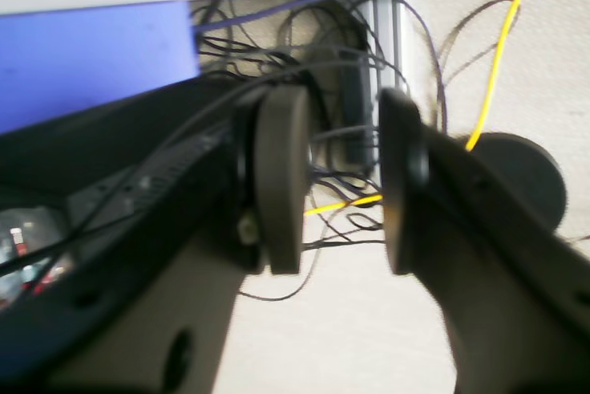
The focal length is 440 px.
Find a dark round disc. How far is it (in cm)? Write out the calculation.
Pixel: (531, 174)
Opposite edges: (490, 132), (566, 209)
Size in pixels = sqrt((566 - 490)^2 + (209 - 132)^2) = 108 px
Real size: about 16.4 cm
Depth = focal length * real size / size in pixels = 440 * 16.4 / 108 = 66.8 cm
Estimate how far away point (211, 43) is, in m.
0.810
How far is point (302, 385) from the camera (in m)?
1.126
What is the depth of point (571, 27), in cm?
61.1
